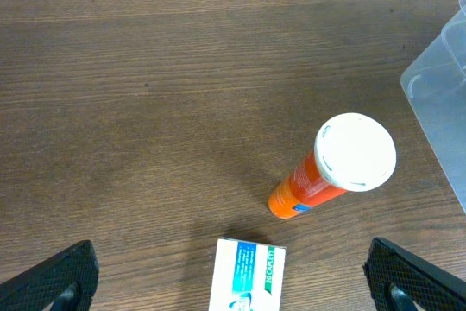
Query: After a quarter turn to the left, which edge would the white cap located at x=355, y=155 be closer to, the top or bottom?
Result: top
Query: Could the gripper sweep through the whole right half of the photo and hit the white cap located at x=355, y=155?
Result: yes
